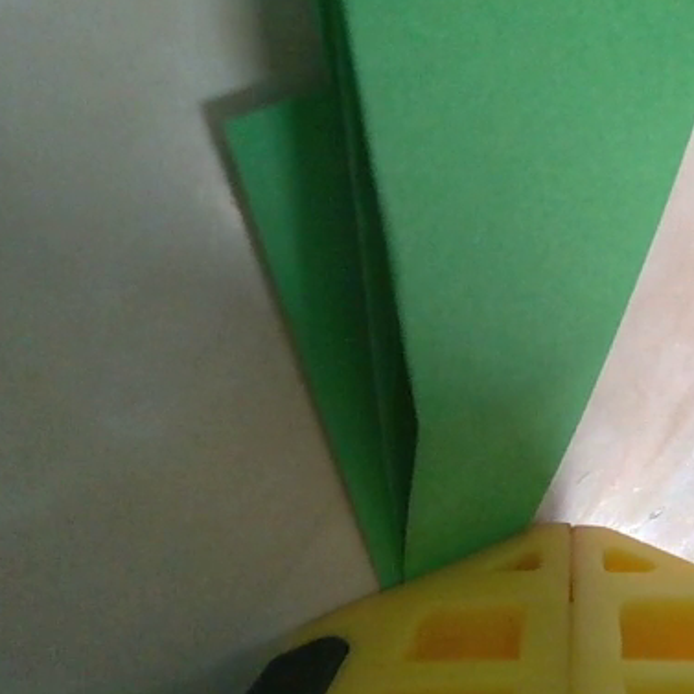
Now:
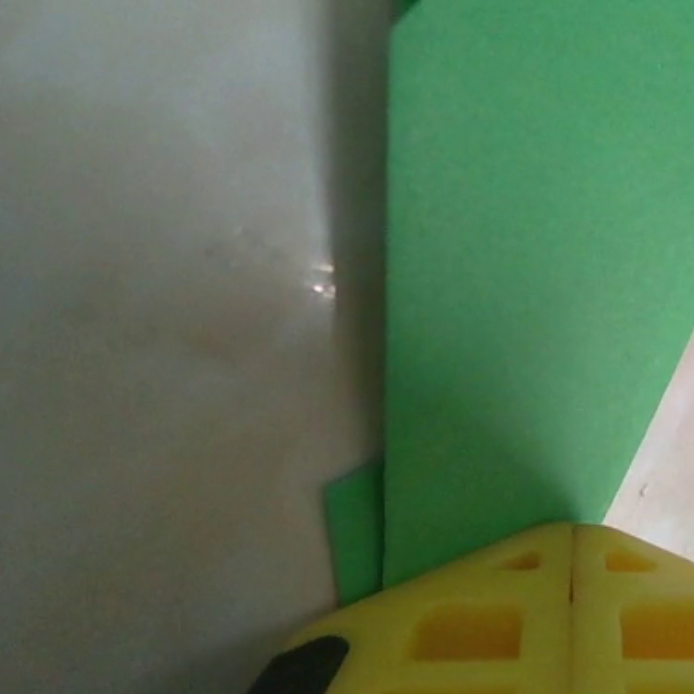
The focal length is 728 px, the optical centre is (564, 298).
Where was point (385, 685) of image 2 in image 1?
on the gripper
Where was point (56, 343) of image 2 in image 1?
out of view
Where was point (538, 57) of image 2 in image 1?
out of view
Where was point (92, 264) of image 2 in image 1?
out of view
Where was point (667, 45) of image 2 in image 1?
out of view
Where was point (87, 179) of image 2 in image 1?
out of view
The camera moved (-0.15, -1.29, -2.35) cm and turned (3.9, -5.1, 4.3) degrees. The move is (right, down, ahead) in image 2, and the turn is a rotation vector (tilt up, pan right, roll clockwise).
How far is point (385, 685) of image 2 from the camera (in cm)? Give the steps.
Match in image 1: it moves with the camera, so can't triangulate
Estimated depth ≈ 5.8 cm
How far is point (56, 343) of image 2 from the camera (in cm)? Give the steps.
Match in image 1: out of view, so can't triangulate
Estimated depth ≈ 4.6 cm
